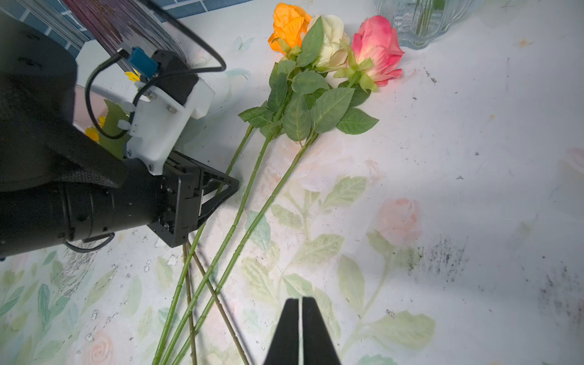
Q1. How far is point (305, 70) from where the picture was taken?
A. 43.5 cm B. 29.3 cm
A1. B

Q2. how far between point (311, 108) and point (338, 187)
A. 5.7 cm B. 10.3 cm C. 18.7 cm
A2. B

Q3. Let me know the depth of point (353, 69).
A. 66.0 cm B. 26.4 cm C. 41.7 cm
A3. B

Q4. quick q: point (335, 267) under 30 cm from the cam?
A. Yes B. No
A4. A

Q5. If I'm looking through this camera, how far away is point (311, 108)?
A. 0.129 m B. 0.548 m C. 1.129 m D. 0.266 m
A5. D

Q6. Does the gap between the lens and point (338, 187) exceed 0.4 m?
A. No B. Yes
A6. A

